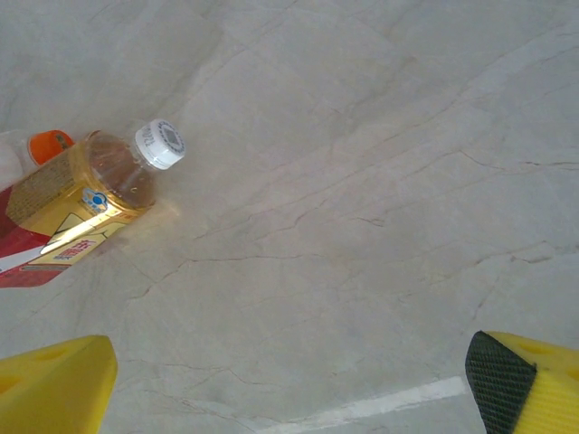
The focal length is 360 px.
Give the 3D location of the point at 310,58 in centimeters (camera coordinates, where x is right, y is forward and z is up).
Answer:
(1.7, 24.1, 10.9)

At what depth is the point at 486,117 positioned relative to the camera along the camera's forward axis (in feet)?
0.685

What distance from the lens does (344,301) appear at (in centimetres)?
23.5

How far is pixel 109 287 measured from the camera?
0.966 feet

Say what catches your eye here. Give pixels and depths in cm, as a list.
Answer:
- amber bottle [87,203]: 22.6 cm

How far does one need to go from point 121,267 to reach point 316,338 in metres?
0.168

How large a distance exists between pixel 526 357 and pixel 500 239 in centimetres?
15.4

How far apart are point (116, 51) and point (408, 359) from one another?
322mm

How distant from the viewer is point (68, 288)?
308 millimetres

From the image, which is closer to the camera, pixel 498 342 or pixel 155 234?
pixel 498 342

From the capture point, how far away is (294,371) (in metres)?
0.246

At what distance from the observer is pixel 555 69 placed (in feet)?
0.650

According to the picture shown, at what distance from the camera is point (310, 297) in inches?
9.52

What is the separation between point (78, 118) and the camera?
305mm

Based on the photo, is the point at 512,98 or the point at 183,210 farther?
the point at 183,210

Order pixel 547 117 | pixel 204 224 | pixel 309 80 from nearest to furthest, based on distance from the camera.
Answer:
pixel 547 117
pixel 309 80
pixel 204 224

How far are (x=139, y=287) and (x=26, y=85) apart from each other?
218 millimetres

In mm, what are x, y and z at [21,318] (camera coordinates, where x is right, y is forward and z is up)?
(-245, 326, -93)
